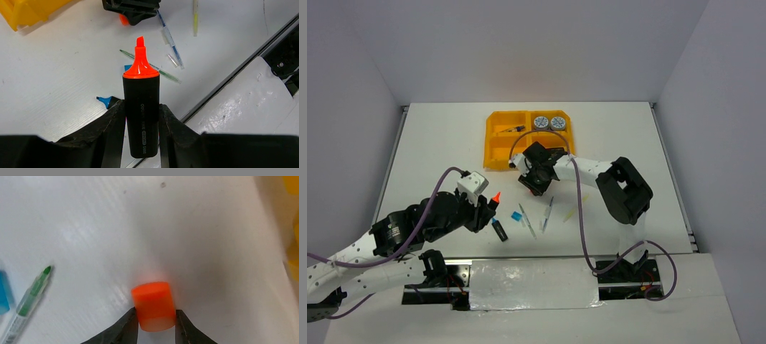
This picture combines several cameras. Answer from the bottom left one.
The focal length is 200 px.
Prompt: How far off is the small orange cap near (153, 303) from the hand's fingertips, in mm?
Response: 13 millimeters

